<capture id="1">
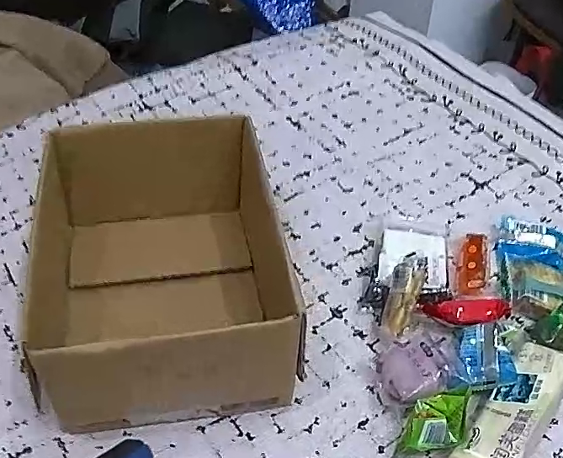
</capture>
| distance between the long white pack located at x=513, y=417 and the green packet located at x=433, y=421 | 2.1 in. |
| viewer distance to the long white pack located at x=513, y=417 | 13.7 in. |
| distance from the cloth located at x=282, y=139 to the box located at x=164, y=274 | 7.6 in. |
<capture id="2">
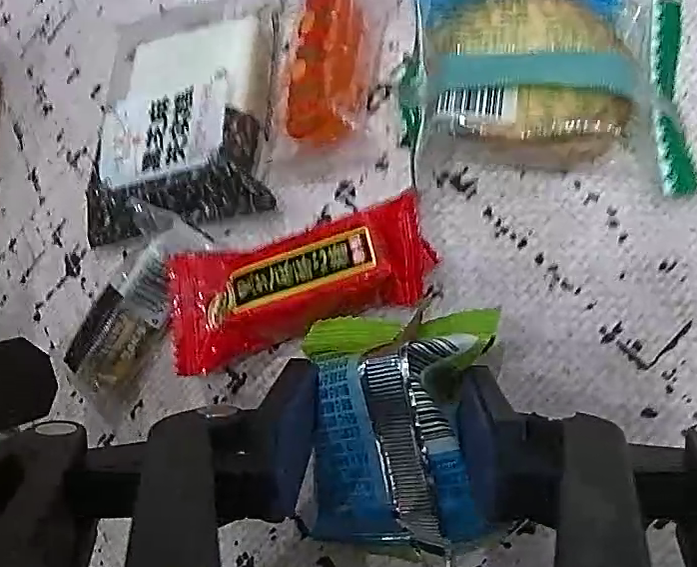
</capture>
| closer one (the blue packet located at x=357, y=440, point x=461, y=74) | The blue packet located at x=357, y=440. |
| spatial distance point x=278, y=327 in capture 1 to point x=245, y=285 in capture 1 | 5.4 in. |
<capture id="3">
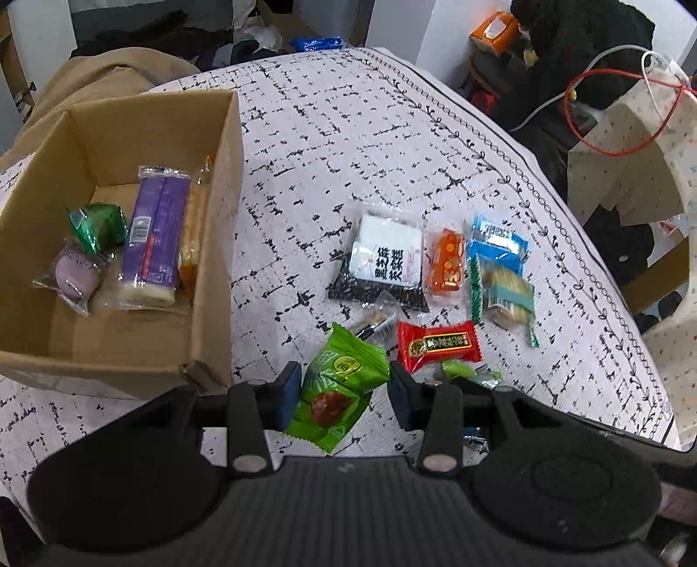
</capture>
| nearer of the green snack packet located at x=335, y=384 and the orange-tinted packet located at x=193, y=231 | The green snack packet. |
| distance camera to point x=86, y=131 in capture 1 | 17.7 in. |
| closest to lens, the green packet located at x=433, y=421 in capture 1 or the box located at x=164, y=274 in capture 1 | The green packet. |
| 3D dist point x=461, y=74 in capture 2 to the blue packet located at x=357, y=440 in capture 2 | 3.7 in. |
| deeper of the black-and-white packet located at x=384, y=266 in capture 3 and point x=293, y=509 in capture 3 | The black-and-white packet located at x=384, y=266 in capture 3. |
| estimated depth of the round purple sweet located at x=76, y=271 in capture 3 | 6.7 in. |
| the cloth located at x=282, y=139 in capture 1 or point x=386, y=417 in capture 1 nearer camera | Point x=386, y=417 in capture 1. |
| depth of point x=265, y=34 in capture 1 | 56.2 in. |
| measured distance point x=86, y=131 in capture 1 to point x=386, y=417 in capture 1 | 11.6 in. |
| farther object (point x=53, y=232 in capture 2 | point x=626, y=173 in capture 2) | Point x=53, y=232 in capture 2. |
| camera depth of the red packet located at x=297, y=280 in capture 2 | 7.2 in. |
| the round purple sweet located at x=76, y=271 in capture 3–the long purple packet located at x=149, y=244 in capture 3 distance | 2.5 in. |
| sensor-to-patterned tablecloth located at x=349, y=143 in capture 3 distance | 12.0 in. |
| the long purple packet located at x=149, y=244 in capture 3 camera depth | 7.3 in. |
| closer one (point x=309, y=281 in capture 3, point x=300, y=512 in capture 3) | Point x=300, y=512 in capture 3. |
